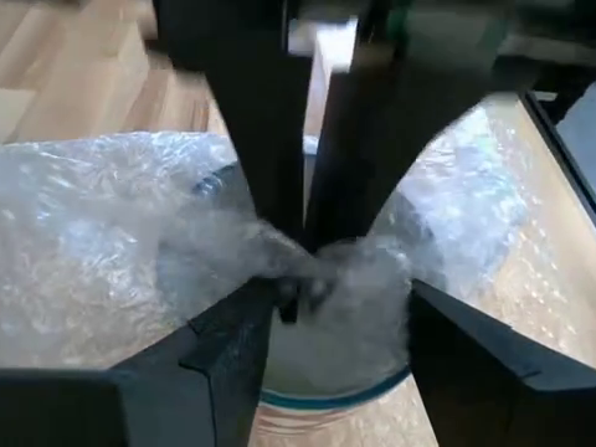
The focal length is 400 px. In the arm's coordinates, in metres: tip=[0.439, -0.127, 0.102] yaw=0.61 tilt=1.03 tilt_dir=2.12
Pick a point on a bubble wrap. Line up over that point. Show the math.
Bubble wrap: at (299, 268)
Where the gripper would land: (337, 296)
Gap right in the image ≈ -0.012 m
Gap up in the image ≈ 0.002 m
Image right, in the arm's axes = (cos(yaw), sin(yaw)) = (cos(0.61), sin(0.61)) = (0.820, 0.573)
Image up, in the arm's axes = (-sin(yaw), cos(yaw)) = (-0.573, 0.820)
Move = gap right × image right + gap up × image up = -0.012 × (0.820, 0.573) + 0.002 × (-0.573, 0.820) = (-0.011, -0.005) m
Goal = tip + move = (0.439, -0.127) + (-0.011, -0.005) = (0.428, -0.132) m
Distance to move = √((-0.011)² + (-0.005)²) = 0.012 m
Lined up to begin with (within 0.02 m)? 0.012 < 0.02, so yes
